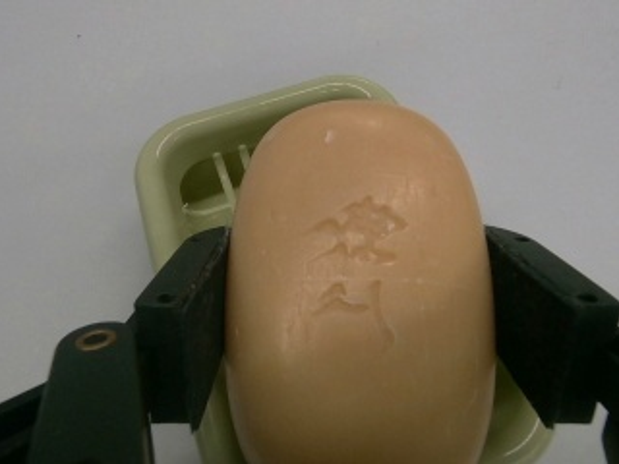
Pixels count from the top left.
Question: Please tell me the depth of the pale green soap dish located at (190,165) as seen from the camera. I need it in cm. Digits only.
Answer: 13

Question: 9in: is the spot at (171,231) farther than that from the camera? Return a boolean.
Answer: false

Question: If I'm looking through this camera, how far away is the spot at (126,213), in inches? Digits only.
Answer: 6

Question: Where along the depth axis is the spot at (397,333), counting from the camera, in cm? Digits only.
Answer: 7

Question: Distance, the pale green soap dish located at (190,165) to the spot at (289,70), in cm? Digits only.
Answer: 7

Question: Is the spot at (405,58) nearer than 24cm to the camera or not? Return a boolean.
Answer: true

